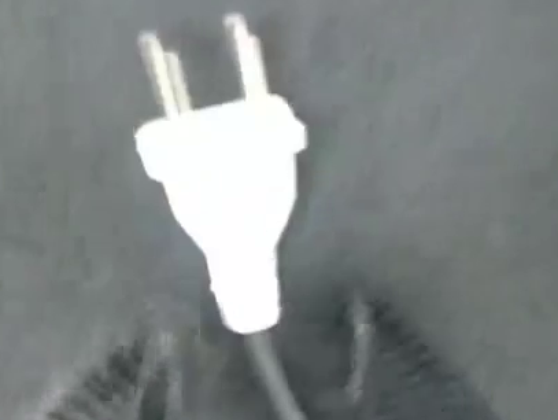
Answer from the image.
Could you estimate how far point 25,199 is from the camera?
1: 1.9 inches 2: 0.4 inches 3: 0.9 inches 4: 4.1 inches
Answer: 4: 4.1 inches
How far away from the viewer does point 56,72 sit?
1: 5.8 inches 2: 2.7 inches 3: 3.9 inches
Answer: 3: 3.9 inches
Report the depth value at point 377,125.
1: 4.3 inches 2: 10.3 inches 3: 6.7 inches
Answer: 1: 4.3 inches
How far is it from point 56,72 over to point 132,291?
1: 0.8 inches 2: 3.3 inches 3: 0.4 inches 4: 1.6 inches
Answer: 4: 1.6 inches
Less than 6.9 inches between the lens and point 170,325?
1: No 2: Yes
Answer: 2: Yes
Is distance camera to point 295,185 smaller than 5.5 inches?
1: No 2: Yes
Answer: 2: Yes
